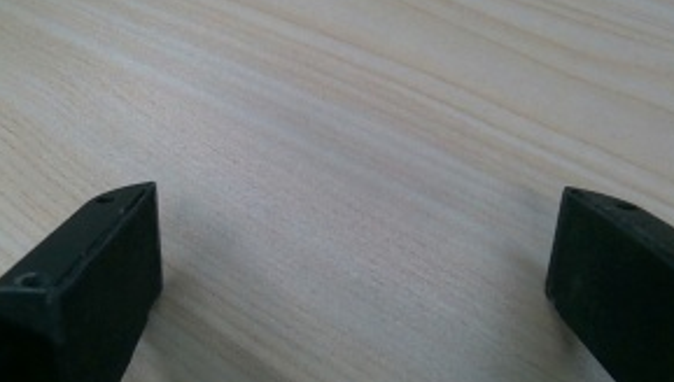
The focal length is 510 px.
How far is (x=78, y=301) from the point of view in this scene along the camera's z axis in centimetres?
6.0

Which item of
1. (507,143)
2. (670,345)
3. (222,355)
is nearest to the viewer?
(670,345)

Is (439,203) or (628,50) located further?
(628,50)

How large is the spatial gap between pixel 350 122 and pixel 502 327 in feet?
0.183

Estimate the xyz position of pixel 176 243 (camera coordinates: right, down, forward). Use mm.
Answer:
(-34, 11, 106)

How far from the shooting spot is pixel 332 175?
0.116m

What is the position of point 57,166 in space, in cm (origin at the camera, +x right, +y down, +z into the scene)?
(-6.4, -0.6, 11.2)

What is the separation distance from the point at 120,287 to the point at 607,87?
12.3cm

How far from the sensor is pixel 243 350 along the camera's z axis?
0.318 ft

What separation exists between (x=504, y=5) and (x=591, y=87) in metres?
0.033

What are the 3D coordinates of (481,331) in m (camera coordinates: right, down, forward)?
(0.028, 0.027, 0.101)

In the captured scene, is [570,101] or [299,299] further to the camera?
[570,101]

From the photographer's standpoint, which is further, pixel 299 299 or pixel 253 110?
pixel 253 110

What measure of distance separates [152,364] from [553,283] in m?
0.077

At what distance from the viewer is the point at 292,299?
0.335 ft

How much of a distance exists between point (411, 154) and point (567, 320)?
4.7 centimetres

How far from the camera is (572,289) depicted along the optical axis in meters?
0.090

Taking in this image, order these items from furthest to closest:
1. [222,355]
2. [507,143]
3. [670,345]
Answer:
[507,143] > [222,355] > [670,345]

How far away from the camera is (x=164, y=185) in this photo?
112 millimetres

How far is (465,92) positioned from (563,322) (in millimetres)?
58

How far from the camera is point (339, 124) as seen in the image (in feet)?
0.400

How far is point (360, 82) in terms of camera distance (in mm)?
128

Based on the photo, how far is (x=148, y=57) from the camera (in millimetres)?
128
